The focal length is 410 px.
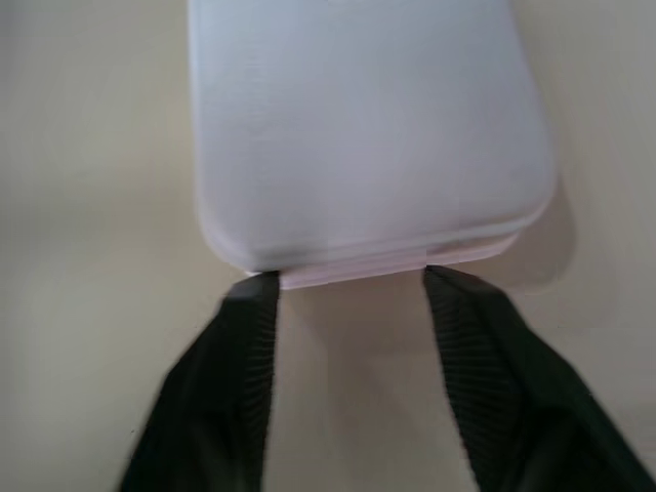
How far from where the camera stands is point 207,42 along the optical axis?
97 mm

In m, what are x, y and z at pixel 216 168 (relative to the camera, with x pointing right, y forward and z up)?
(-0.023, 0.088, 0.017)

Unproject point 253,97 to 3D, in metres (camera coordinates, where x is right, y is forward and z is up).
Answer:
(-0.016, 0.093, 0.034)

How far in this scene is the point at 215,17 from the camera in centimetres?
9.8

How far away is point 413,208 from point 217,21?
2.58 inches

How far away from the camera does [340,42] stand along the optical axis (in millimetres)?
95

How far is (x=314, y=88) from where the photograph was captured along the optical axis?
9.2cm

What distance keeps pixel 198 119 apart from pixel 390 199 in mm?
47

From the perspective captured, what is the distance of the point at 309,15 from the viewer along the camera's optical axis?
96mm

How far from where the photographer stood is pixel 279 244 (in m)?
0.085

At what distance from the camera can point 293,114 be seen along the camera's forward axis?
9.1 centimetres

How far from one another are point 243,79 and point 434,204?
5.2 cm

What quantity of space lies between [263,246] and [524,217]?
5.8 cm

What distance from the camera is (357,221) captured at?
3.36 inches

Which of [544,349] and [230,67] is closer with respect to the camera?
[544,349]

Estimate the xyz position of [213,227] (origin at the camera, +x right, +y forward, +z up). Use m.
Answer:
(-0.023, 0.086, 0.004)

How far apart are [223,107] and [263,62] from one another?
0.014 metres

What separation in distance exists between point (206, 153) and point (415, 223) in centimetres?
4.8

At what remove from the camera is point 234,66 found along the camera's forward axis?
95mm

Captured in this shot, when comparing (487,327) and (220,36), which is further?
(220,36)
